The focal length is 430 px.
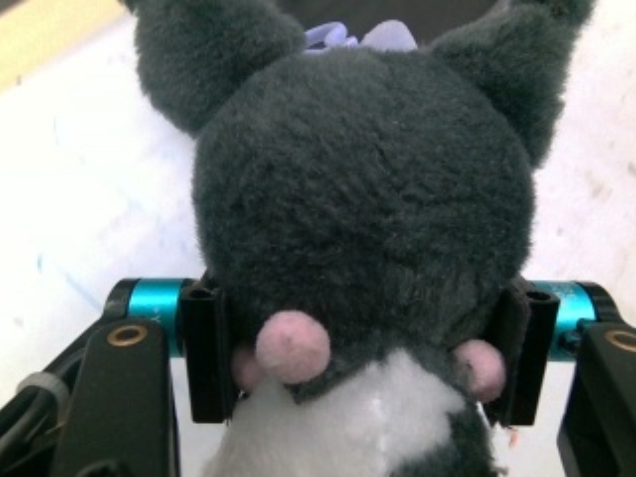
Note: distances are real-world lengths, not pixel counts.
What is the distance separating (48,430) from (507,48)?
94 mm

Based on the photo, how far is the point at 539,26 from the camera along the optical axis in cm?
7.4

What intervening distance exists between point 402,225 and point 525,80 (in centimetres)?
3.5

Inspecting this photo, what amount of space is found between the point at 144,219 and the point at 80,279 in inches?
1.86

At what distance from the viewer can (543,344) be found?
7.8 centimetres

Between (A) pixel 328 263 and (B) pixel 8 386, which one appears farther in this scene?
(B) pixel 8 386

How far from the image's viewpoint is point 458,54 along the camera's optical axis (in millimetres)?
76

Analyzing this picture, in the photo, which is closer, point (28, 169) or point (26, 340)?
point (26, 340)

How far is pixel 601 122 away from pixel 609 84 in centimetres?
3.7

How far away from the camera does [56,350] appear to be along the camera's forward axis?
21.8 centimetres

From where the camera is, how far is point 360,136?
2.66 inches

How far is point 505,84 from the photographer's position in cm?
7.5

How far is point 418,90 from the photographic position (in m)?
0.071

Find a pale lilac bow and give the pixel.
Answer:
[386, 36]

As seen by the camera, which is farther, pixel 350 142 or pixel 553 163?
pixel 553 163

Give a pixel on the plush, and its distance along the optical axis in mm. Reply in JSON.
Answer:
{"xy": [362, 199], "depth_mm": 65}

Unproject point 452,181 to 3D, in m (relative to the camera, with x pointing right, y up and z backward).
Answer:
(0.021, 0.009, -0.067)

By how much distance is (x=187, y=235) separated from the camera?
0.809ft

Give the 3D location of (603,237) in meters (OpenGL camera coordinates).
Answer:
(0.172, 0.001, -0.263)
